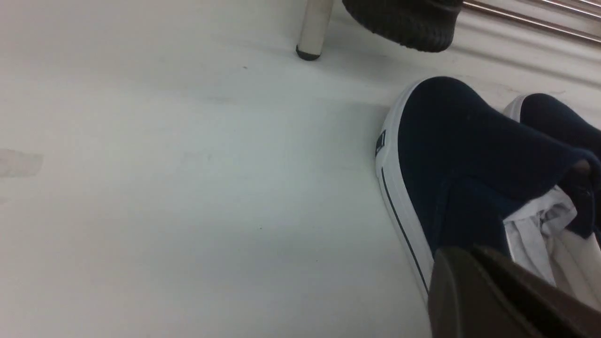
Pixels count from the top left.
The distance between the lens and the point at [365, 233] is 27 cm.
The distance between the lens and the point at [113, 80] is 30 cm.
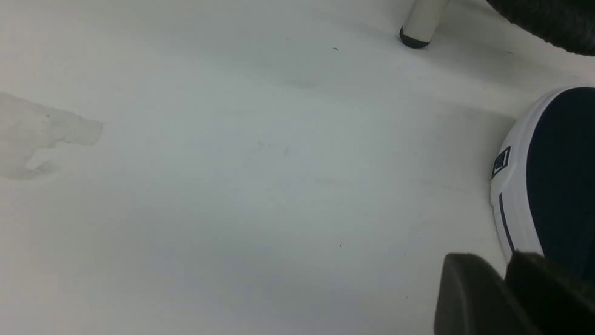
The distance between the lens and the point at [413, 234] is 28 cm.
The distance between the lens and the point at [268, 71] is 33 cm.
